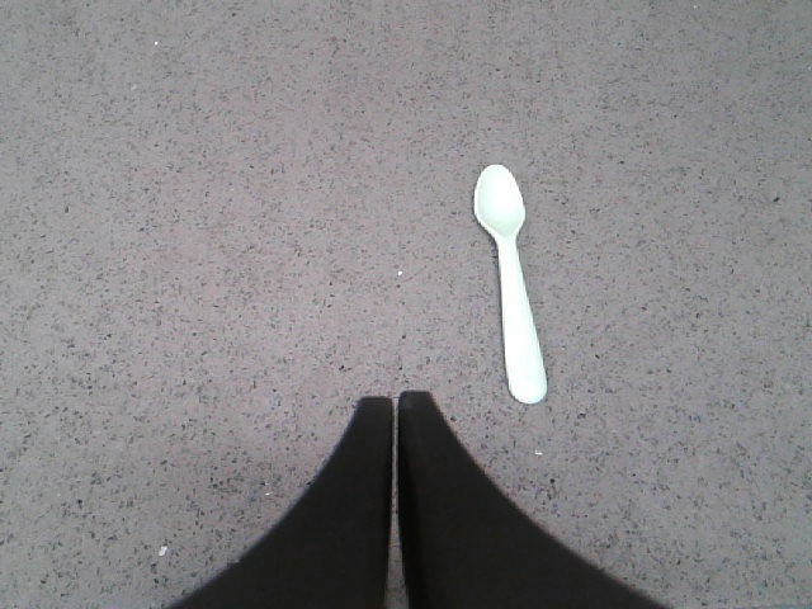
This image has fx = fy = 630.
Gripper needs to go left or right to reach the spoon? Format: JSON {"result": "right"}
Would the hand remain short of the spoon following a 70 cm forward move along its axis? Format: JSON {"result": false}
